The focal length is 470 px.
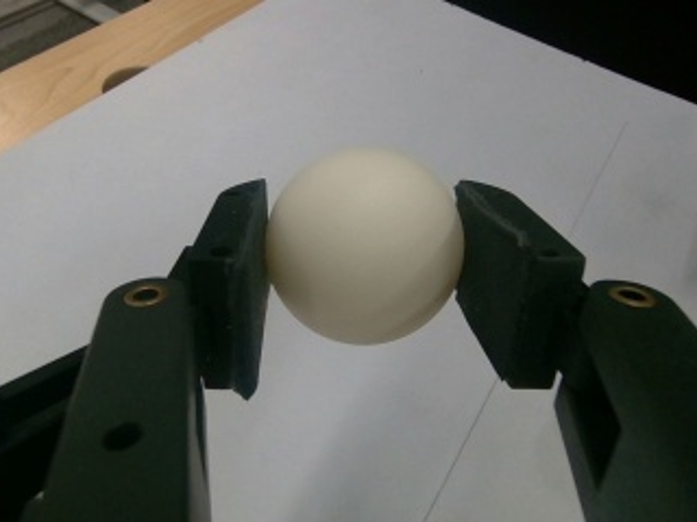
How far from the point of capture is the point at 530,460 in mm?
207

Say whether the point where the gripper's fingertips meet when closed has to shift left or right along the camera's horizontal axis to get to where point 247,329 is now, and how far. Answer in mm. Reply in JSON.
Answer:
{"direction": "left", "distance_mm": 19}

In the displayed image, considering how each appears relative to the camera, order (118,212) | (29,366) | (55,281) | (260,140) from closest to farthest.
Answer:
(29,366) → (55,281) → (118,212) → (260,140)

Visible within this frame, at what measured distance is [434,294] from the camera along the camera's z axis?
10.2cm

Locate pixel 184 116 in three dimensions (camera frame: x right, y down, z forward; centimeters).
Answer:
(-10.9, -9.6, 30.9)

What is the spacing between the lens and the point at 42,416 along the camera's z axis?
0.07 m

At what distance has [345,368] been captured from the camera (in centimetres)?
22.0

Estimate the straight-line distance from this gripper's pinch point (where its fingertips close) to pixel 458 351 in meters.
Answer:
0.14

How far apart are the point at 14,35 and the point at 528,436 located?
1.88 meters

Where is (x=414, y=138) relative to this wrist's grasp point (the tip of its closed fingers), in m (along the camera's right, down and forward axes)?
(0.044, -0.079, 0.216)

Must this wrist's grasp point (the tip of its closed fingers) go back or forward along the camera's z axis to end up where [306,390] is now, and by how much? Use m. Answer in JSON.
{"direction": "forward", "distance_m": 0.104}

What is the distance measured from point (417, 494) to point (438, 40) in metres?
0.35

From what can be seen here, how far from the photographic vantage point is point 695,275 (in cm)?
28.3

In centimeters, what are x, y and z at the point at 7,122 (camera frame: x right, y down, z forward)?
(-23.8, -9.6, 31.8)

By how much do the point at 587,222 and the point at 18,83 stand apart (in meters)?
0.41

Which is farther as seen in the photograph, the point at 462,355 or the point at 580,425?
the point at 462,355

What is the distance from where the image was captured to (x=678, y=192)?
323 millimetres

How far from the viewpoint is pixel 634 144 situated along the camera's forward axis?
1.141 feet

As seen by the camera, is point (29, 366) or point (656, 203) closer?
point (29, 366)

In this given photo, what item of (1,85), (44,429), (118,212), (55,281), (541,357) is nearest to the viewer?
(44,429)

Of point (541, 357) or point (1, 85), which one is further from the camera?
point (1, 85)

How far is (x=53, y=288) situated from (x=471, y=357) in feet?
0.68

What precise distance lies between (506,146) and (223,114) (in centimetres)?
19.5

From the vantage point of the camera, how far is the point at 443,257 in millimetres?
101

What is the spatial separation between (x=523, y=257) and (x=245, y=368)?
0.176 feet

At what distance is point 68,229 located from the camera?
0.25 metres

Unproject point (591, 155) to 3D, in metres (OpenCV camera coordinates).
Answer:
(0.170, -0.074, 0.336)
